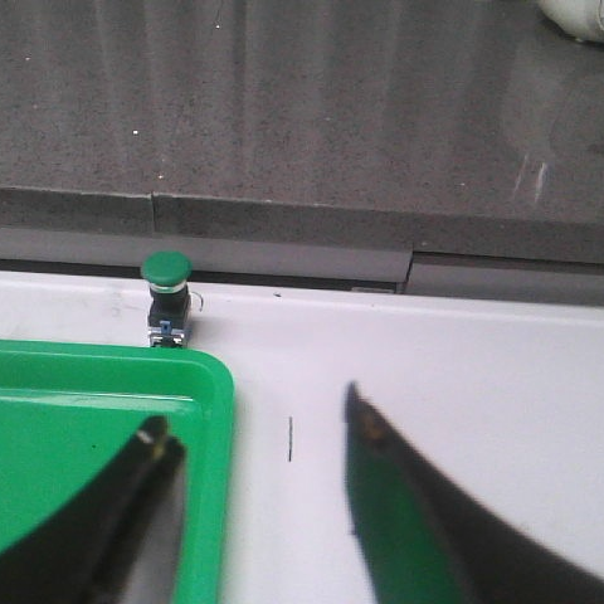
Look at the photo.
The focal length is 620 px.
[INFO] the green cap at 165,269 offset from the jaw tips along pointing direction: 34.4 cm
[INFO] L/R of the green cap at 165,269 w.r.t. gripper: left
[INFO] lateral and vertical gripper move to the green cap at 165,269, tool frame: left by 6.9 cm; down by 8.1 cm
